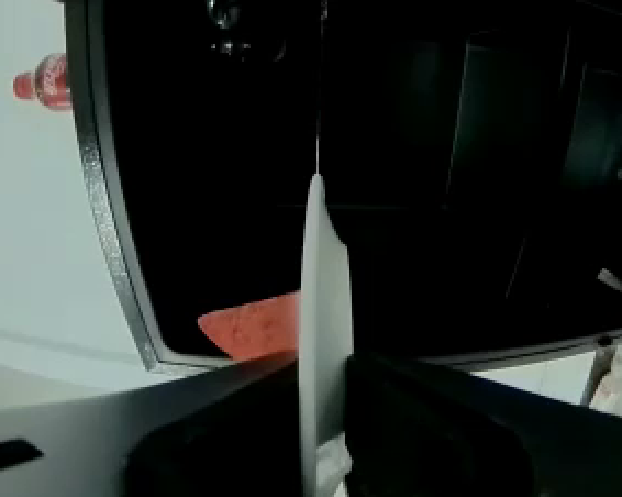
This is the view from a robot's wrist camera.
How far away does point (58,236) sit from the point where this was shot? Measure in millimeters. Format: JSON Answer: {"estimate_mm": 649}
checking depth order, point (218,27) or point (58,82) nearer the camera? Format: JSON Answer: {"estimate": "point (218,27)"}
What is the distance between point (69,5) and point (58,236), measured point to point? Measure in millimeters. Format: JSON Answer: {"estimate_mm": 637}
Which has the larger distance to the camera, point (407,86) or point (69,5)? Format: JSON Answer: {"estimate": "point (407,86)"}
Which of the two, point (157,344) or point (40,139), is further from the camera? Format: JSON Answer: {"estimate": "point (40,139)"}
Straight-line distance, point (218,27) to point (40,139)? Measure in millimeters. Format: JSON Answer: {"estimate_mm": 598}
